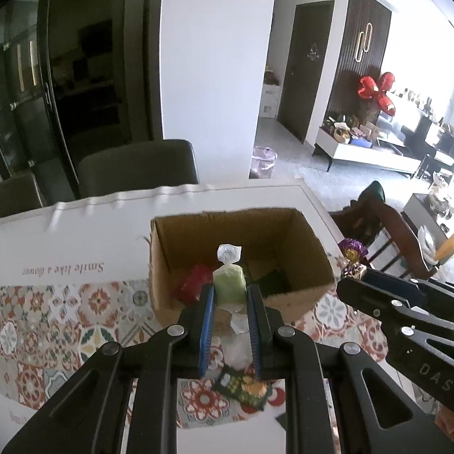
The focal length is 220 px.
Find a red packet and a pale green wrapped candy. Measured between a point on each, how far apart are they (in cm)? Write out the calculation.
Red packet: at (194, 282), depth: about 36.5 cm
Pale green wrapped candy: at (229, 285), depth: about 11.8 cm
Difference in the image plane: about 8.0 cm
Depth difference = 36.5 - 11.8 = 24.7 cm
Total distance = sqrt(difference in the image plane^2 + depth difference^2) = sqrt(8.0^2 + 24.7^2) = 26.0 cm
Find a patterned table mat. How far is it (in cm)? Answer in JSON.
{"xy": [57, 324], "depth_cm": 30.3}
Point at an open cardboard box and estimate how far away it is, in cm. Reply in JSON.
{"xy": [307, 239], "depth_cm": 32.2}
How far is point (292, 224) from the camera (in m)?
0.360
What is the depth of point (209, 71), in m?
0.924
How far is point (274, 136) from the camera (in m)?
2.681
